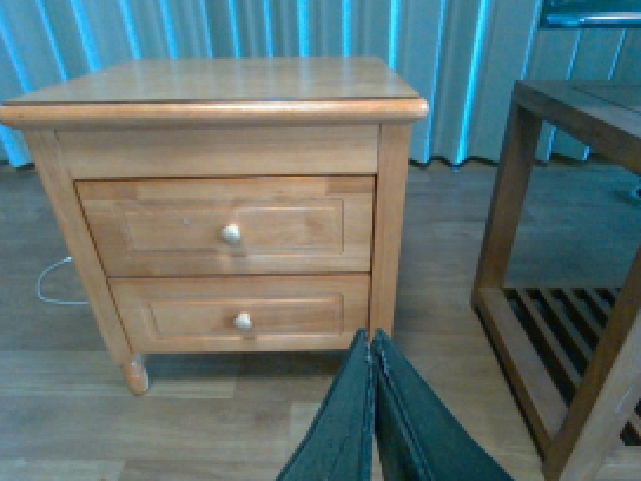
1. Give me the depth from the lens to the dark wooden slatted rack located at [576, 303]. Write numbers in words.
Eighty-three centimetres.
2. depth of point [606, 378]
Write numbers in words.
Forty-five centimetres.
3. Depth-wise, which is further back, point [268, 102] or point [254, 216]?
Point [254, 216].
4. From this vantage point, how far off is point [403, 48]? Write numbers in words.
One hundred forty-seven centimetres.
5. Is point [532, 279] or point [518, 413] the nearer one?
Point [518, 413].
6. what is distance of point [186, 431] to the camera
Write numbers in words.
Sixty-seven centimetres.
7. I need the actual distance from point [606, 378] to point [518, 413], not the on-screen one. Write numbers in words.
Twenty-six centimetres.
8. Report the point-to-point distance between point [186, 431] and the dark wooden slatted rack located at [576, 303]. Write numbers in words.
Seventy-seven centimetres.
